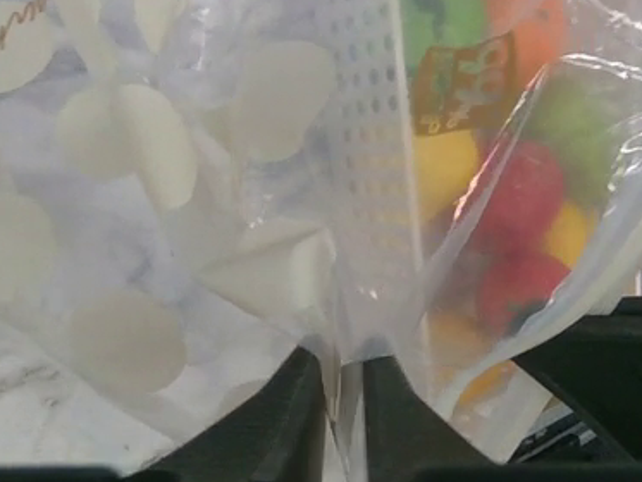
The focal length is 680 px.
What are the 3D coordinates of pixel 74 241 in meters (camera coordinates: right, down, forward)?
(-0.118, 0.001, 0.334)

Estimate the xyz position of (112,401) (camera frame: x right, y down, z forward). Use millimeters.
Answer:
(-106, 82, 350)

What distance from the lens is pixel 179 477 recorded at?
74 millimetres

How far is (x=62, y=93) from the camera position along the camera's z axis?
12.65 inches

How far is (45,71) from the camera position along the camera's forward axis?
0.318 meters

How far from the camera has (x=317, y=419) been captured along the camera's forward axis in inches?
4.88

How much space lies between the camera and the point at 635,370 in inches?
6.96

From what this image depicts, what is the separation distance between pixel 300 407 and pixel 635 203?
0.355ft

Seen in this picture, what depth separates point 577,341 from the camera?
0.595 ft

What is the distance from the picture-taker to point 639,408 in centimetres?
18.1

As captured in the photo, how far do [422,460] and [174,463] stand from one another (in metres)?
0.029

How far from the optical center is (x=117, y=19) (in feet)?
1.089

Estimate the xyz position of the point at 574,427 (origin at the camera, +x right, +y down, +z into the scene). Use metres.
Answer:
(0.222, 0.164, 0.571)

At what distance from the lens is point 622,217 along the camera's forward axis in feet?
0.547
